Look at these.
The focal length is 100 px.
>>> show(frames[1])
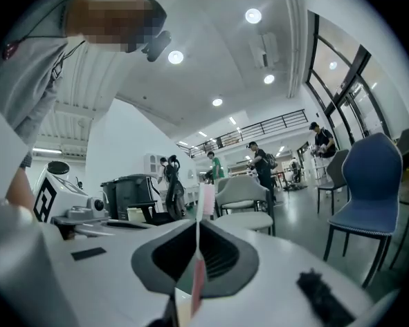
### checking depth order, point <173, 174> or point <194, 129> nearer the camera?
point <173, 174>

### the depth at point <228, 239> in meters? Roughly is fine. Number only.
0.07

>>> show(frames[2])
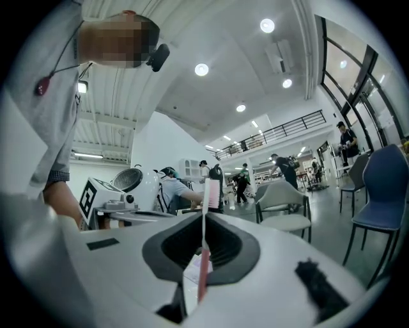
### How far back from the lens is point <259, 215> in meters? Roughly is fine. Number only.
0.88

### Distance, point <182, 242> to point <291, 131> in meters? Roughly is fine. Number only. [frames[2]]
6.29

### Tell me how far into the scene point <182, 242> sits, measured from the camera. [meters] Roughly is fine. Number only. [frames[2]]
0.08

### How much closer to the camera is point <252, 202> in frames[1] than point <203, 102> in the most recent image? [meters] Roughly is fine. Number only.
4.10

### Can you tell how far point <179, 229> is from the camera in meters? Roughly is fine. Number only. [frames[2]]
0.08

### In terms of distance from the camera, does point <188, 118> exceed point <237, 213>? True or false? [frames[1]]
True

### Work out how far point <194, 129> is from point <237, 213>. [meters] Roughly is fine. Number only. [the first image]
7.88

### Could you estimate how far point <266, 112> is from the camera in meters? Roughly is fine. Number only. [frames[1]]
5.33

